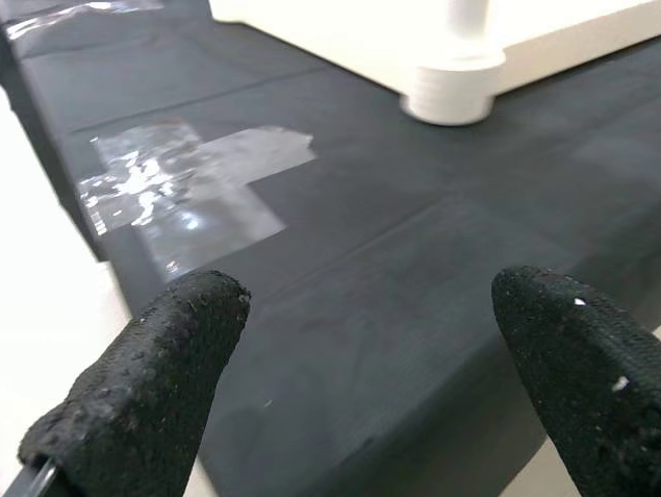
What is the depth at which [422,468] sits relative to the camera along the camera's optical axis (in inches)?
5.48

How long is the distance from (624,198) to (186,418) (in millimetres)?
239

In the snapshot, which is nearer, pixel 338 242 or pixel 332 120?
pixel 338 242

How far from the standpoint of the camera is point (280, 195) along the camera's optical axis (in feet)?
0.763

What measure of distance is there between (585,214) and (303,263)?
145mm

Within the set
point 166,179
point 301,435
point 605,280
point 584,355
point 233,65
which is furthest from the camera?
point 233,65

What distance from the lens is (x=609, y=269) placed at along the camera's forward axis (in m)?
0.189

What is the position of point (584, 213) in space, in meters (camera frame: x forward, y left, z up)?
(0.211, -0.129, 0.018)

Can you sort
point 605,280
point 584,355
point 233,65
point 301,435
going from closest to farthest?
point 584,355 → point 301,435 → point 605,280 → point 233,65

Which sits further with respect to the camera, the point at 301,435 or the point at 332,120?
the point at 332,120

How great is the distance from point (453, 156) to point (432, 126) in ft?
0.137

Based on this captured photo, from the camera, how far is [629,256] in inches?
7.62

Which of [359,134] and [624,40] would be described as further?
[624,40]

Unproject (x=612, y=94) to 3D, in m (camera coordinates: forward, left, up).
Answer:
(0.323, -0.220, 0.121)

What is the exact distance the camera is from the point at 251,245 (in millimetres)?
201

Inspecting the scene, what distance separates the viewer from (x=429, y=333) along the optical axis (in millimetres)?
159

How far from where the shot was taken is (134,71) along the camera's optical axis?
1.331 feet

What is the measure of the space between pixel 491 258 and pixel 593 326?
0.123 m

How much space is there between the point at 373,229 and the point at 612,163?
6.14 inches

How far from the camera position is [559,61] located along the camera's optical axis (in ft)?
1.041

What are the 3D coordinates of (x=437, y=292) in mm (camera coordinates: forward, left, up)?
(175, -45, -18)

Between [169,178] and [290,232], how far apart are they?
0.307ft

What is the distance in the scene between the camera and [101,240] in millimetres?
207
